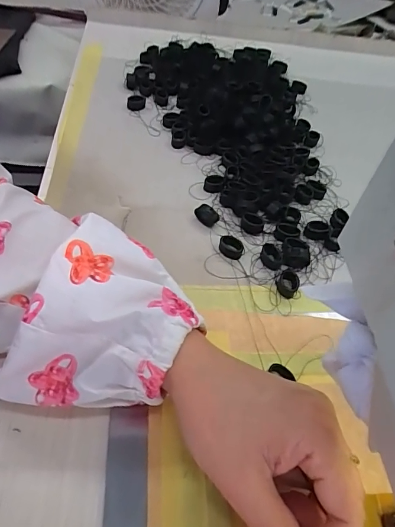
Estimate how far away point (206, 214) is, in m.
0.33
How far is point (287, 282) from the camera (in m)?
0.30
